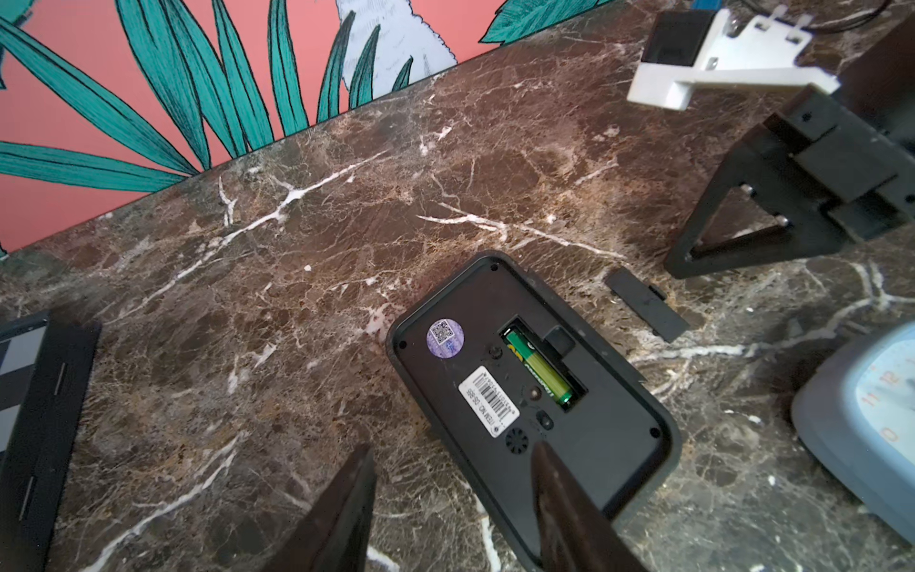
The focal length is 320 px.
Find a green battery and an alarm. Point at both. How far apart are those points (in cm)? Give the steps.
Green battery: pixel (538, 369), depth ≈ 18.9 cm
Alarm: pixel (608, 444), depth ≈ 16.2 cm
Difference in the image plane ≈ 4.0 cm
Depth difference = 18.9 - 16.2 = 2.7 cm
Straight-line distance = √(difference in the image plane² + depth difference²) = √(4.0² + 2.7²) = 4.8 cm
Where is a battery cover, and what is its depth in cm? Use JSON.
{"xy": [646, 303], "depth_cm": 22.6}
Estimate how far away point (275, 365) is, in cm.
24.5
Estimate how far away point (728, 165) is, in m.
0.171
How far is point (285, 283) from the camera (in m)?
0.276
